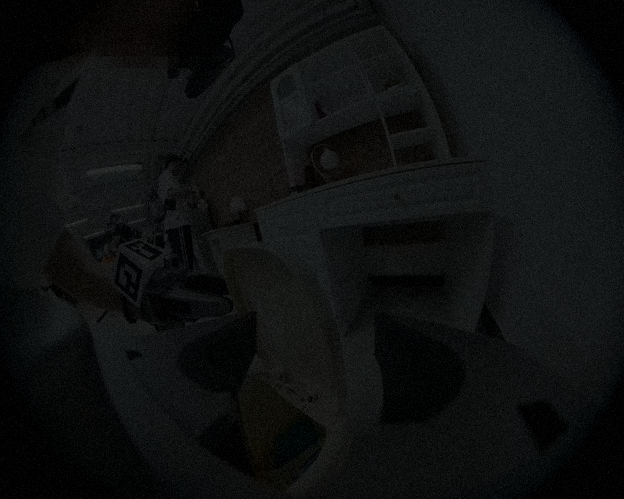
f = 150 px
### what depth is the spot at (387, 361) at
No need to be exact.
7 cm

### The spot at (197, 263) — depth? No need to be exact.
181 cm

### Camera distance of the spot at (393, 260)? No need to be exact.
104 cm

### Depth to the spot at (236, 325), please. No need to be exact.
6 cm

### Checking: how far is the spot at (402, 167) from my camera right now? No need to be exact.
38 cm

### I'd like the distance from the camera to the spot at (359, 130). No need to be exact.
94 cm

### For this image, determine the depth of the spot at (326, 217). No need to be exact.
55 cm

